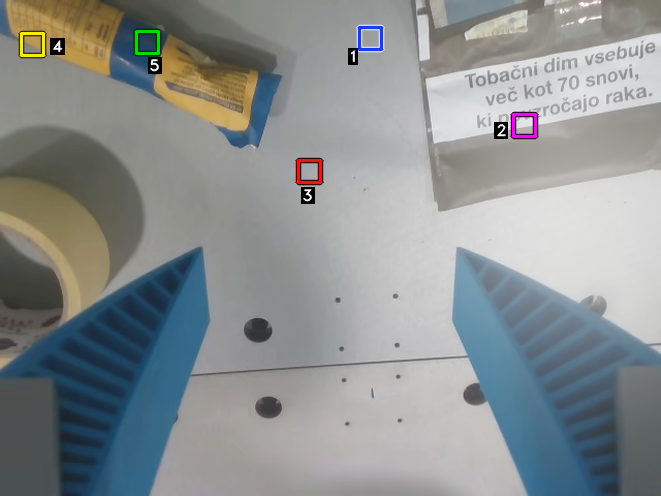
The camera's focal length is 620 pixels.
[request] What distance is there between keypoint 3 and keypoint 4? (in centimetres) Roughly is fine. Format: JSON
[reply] {"result_cm": 15}
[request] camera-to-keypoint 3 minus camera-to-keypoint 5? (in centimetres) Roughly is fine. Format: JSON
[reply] {"result_cm": 6}
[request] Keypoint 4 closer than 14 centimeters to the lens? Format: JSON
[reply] {"result": false}
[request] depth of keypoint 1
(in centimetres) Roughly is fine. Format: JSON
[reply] {"result_cm": 32}
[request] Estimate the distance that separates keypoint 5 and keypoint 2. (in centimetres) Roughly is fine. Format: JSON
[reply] {"result_cm": 20}
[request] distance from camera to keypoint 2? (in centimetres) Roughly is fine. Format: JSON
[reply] {"result_cm": 34}
